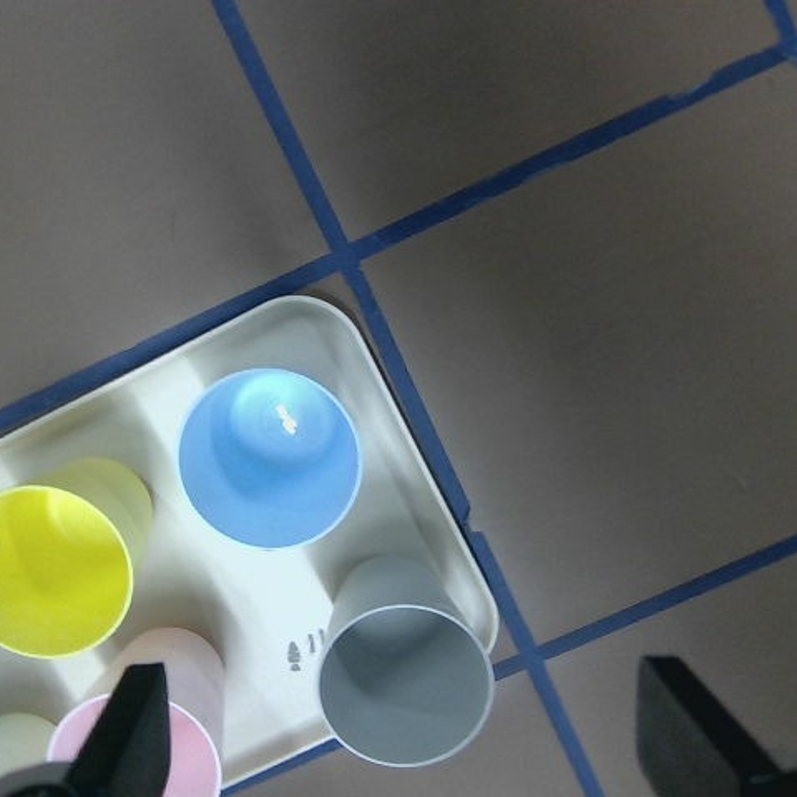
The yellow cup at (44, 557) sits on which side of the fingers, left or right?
Left
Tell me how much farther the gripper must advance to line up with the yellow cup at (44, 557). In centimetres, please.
Approximately 20.4 centimetres
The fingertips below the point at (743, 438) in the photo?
Yes
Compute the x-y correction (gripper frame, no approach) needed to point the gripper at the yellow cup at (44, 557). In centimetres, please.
Left 15.5 centimetres / down 4.0 centimetres
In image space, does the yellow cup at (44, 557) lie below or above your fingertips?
Above
